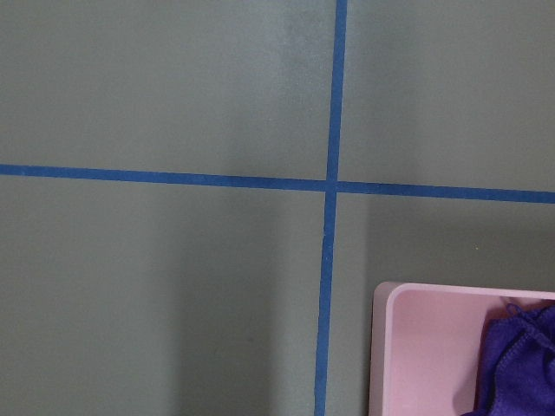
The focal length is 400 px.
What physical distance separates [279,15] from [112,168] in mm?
211

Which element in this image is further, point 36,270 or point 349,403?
point 36,270

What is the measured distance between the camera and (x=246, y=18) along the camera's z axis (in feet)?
1.226

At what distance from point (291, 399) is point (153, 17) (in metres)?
0.371

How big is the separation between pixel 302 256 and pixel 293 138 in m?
0.106

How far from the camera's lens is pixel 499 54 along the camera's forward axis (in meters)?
0.355

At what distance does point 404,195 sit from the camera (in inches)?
13.85

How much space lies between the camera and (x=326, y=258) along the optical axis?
0.353 m

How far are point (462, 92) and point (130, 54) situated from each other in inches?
12.08

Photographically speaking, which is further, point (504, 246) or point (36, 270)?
point (36, 270)

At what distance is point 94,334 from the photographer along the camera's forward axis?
362 mm

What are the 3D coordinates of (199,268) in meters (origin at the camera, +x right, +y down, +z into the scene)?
(-0.071, 0.055, 0.360)

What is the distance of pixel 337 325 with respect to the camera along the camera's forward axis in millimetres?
347

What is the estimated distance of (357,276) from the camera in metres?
0.349

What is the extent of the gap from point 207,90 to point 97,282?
0.666ft

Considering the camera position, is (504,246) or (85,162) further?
(85,162)

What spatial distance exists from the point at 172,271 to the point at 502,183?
0.300 m

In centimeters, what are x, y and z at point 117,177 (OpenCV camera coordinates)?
(-14.9, -2.7, 37.1)

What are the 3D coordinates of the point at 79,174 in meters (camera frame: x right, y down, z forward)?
(-0.186, -0.030, 0.374)

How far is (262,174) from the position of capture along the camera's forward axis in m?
0.362

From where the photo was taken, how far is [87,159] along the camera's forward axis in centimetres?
37.4
